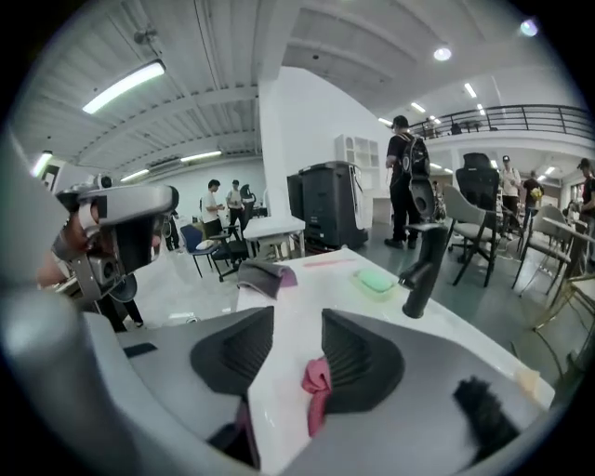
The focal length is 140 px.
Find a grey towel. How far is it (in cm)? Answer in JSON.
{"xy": [263, 276], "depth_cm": 36.6}
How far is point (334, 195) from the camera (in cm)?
135.3
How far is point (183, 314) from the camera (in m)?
1.108
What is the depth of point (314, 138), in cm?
226.5
